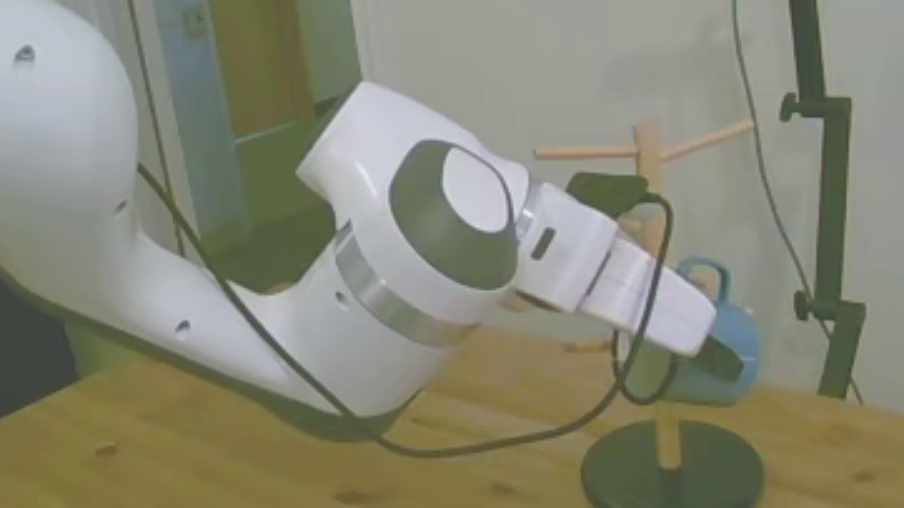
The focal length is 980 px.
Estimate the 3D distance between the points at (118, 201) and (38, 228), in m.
0.04
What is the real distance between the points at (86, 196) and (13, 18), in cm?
8.2
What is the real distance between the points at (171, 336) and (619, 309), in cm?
25.3
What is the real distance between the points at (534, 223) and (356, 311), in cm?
13.9
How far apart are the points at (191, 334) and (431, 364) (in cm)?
13.2
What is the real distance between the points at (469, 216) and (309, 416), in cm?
15.1
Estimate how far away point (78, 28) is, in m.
0.44
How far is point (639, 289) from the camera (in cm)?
57.4
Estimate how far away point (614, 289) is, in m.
0.58
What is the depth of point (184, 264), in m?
0.55
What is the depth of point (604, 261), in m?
0.58
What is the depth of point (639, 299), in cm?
57.4
